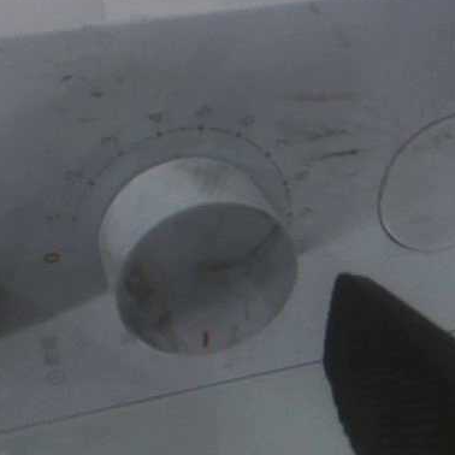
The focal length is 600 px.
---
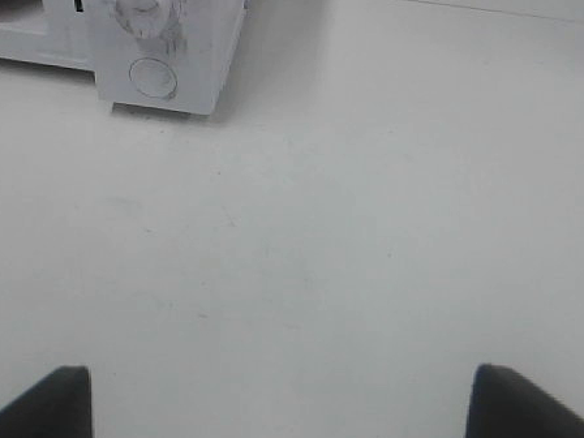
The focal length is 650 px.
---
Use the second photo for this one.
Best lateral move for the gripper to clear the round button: right.
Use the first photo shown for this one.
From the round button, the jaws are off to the left as seen in the photo.
